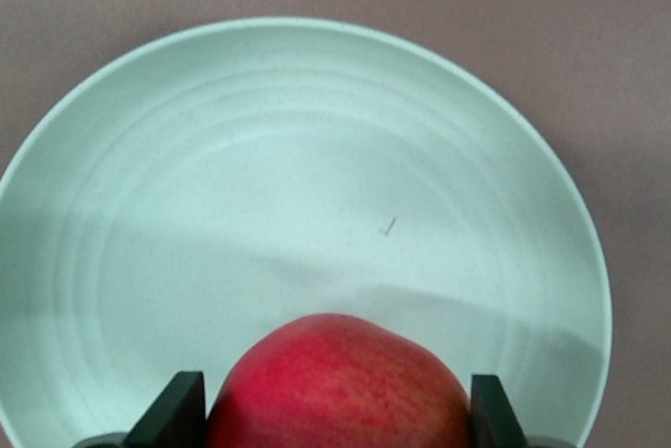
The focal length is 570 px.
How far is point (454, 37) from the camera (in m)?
0.199
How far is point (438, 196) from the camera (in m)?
0.209
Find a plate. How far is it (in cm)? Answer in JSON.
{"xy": [253, 174], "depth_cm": 20.9}
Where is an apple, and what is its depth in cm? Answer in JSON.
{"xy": [337, 425], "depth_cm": 12.5}
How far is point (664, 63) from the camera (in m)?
0.200
